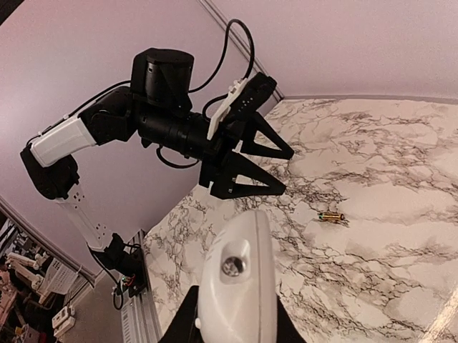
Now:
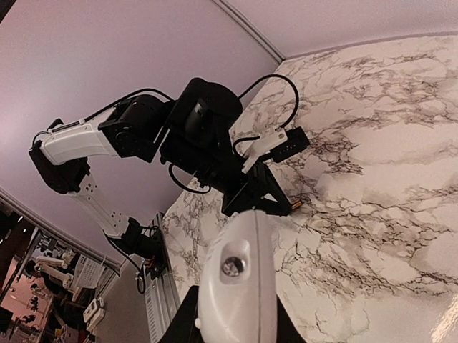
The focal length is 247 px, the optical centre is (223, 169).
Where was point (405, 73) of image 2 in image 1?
[399, 136]
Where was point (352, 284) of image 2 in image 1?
[330, 325]
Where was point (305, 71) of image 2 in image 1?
[303, 115]
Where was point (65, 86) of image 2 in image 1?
[67, 90]
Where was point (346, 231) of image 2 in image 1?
[328, 277]
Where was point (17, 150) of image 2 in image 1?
[8, 145]
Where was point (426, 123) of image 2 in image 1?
[412, 187]
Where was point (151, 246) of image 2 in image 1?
[132, 264]
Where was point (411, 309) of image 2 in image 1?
out of view
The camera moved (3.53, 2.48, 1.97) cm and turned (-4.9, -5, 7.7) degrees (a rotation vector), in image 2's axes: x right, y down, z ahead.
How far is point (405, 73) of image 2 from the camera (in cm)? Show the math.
Same point in image 1: (399, 136)
Lens distortion: too large to triangulate
Depth ~ 32.0 cm
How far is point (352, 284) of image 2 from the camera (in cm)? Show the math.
Same point in image 1: (330, 325)
Lens distortion: too large to triangulate
Depth ~ 22.8 cm
